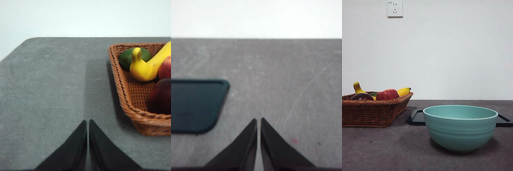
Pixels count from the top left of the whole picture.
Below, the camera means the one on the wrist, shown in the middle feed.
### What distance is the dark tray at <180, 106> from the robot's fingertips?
About 24.9 cm straight-line.

